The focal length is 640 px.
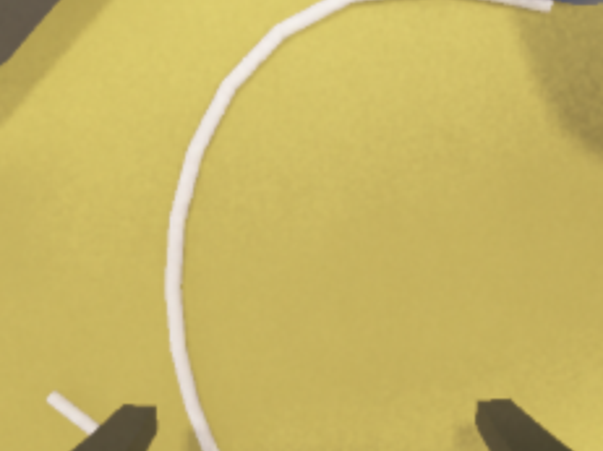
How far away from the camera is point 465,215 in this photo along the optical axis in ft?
0.572

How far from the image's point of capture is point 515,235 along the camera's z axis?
175mm

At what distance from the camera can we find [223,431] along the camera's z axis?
0.182 m

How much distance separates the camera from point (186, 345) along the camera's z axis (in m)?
0.180

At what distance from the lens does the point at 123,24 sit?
0.564 feet
